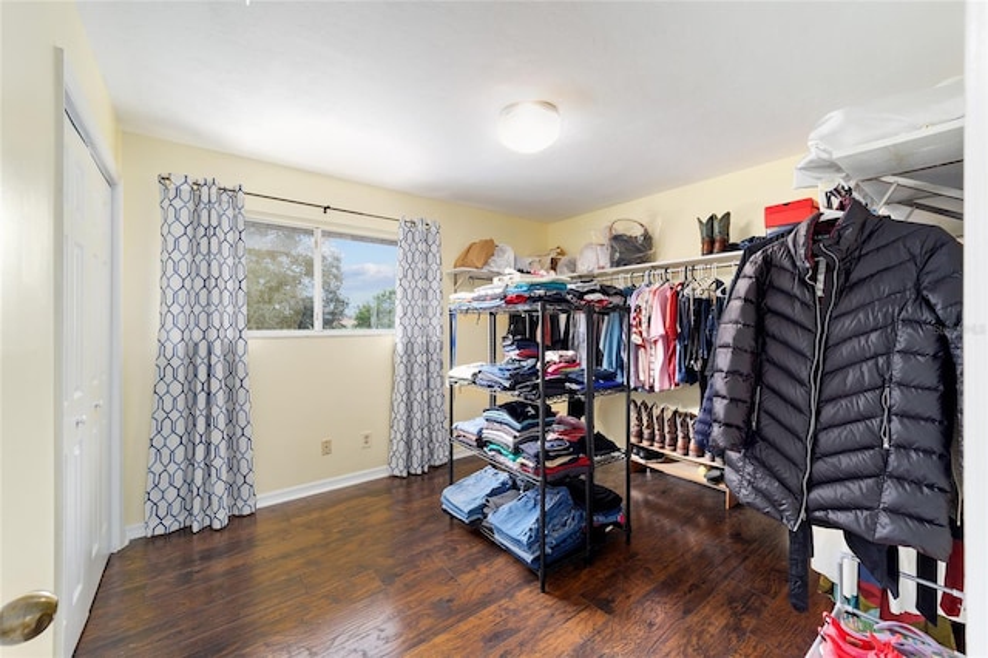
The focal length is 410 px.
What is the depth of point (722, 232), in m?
3.012
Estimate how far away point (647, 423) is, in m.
3.467
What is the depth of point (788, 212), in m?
2.516
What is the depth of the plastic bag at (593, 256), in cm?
381.6
